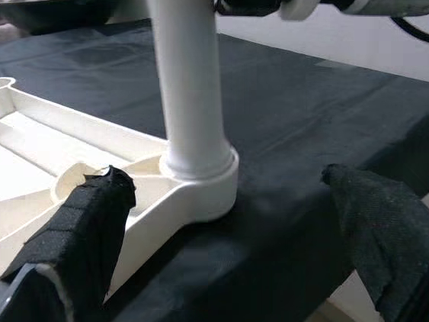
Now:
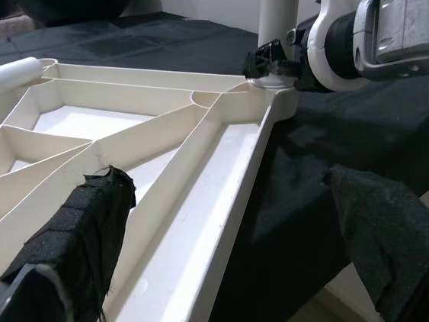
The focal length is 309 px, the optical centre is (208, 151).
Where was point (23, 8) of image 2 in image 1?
[6, 17]
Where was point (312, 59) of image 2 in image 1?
moved
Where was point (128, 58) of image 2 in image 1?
[112, 67]
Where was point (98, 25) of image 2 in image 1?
[83, 33]
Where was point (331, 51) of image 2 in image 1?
moved
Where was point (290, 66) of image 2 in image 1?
moved
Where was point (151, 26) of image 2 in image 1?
[137, 33]
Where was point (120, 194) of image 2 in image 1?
on the gripper
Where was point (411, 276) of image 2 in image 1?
on the gripper
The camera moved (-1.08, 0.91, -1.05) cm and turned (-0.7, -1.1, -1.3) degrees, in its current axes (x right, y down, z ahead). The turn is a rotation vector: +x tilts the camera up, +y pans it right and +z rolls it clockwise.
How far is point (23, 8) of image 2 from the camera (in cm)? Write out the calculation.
In image 1: (6, 17)
Lens distortion: small
Corrected for the turn = (6, 17) rotated by (0.7, 1.1, 1.3) degrees = (16, 10)
Shift in x = 16 - 23 = -7 px, too small to triangulate
Depth by eye ≈ 85.2 cm
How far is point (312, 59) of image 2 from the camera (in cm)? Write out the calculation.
In image 1: it moved, so can't triangulate
Depth by eye ≈ 25.7 cm
